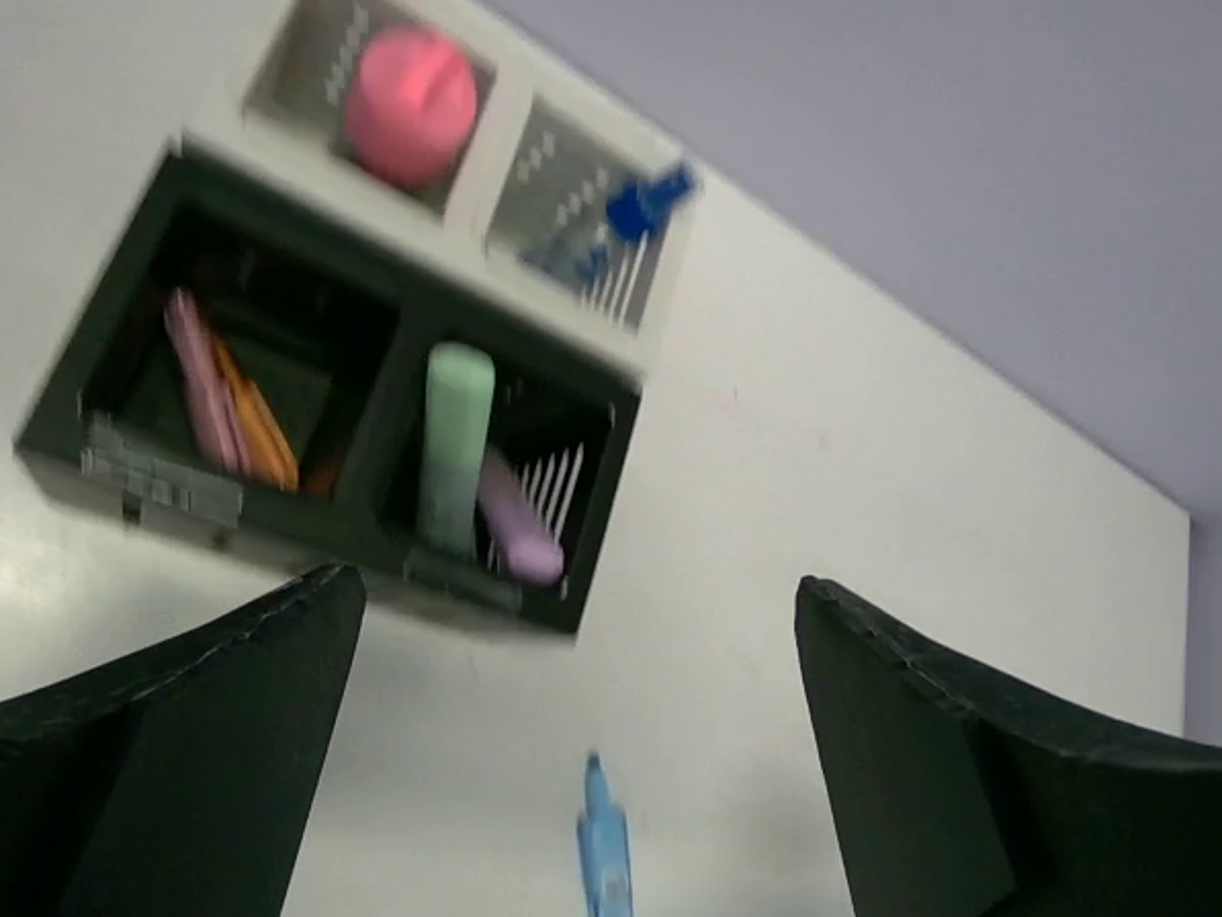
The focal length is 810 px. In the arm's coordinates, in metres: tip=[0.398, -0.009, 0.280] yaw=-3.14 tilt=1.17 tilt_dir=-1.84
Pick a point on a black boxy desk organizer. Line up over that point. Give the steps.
Black boxy desk organizer: pixel (326, 316)
Where the gripper would land: (288, 633)
Error right in the image ≈ -0.014 m, ignoring height (the point only appears right of the landing spot because of the viewpoint)
Error up in the image ≈ 0.118 m
Image right, in the arm's axes = (cos(yaw), sin(yaw)) = (cos(-3.14), sin(-3.14)) = (-1.000, -0.002)
Image up, in the arm's axes = (-sin(yaw), cos(yaw)) = (0.002, -1.000)
Move = error right × image right + error up × image up = -0.014 × (-1.000, -0.002) + 0.118 × (0.002, -1.000) = (0.014, -0.118) m
Goal = tip + move = (0.398, -0.009) + (0.014, -0.118) = (0.412, -0.127) m
Length of the move = √(0.014² + (-0.118)²) = 0.119 m
Lined up before moving (within 0.02 m)? 0.119 ≥ 0.02, so no
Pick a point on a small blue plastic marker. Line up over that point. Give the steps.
Small blue plastic marker: pixel (602, 827)
Where the gripper would land: (288, 633)
Error right in the image ≈ 0.167 m
Error up in the image ≈ -0.097 m
Image right, in the arm's axes = (cos(yaw), sin(yaw)) = (cos(-3.14), sin(-3.14)) = (-1.000, -0.002)
Image up, in the arm's axes = (-sin(yaw), cos(yaw)) = (0.002, -1.000)
Move = error right × image right + error up × image up = 0.167 × (-1.000, -0.002) + (-0.097) × (0.002, -1.000) = (-0.167, 0.097) m
Goal = tip + move = (0.398, -0.009) + (-0.167, 0.097) = (0.231, 0.088) m
Length of the move = √((-0.167)² + 0.097²) = 0.193 m
Lined up before moving (within 0.02 m)? 0.193 ≥ 0.02, so no
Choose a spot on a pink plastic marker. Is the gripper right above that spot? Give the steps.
Pink plastic marker: pixel (531, 553)
Where the gripper would land: (288, 633)
Error right in the image ≈ 0.059 m
Error up in the image ≈ 0.027 m
Image right, in the arm's axes = (cos(yaw), sin(yaw)) = (cos(-3.14), sin(-3.14)) = (-1.000, -0.002)
Image up, in the arm's axes = (-sin(yaw), cos(yaw)) = (0.002, -1.000)
Move = error right × image right + error up × image up = 0.059 × (-1.000, -0.002) + 0.027 × (0.002, -1.000) = (-0.059, -0.027) m
Goal = tip + move = (0.398, -0.009) + (-0.059, -0.027) = (0.339, -0.036) m
Length of the move = √((-0.059)² + (-0.027)²) = 0.065 m
Lined up (within 0.02 m)? 0.065 ≥ 0.02, so no
